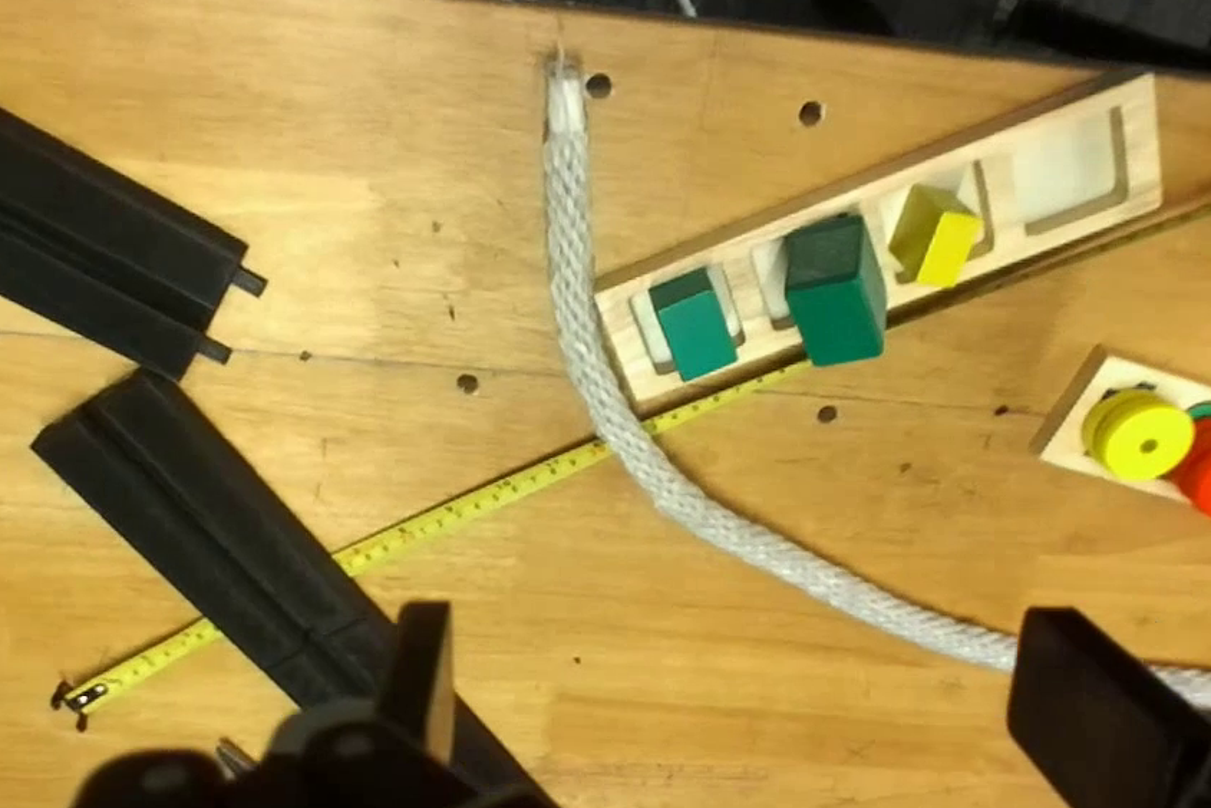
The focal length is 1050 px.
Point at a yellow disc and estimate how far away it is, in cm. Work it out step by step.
Location: (1139, 437)
Edge pixels: (1092, 407), (1181, 463)
Size in pixels = √((1181 − 1092)² + (463 − 407)²) = 105 px
True size ≈ 4.5 cm
Depth = focal length × true size / size in pixels = 1050 × 4.5 / 105 = 45.0 cm
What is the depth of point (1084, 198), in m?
0.409
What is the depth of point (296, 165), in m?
0.396
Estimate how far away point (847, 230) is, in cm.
39.2
